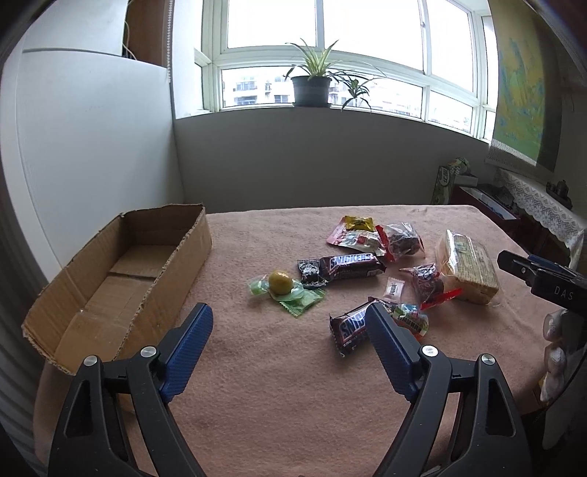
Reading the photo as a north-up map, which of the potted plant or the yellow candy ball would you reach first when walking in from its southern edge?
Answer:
The yellow candy ball
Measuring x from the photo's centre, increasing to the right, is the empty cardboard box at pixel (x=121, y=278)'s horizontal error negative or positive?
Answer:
Negative
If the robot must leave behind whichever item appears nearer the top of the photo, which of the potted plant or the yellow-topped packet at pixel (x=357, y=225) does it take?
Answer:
The yellow-topped packet
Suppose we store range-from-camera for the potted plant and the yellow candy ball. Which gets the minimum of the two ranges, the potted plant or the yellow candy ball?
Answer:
The yellow candy ball
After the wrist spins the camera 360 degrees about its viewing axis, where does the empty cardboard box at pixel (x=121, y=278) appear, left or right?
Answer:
Left
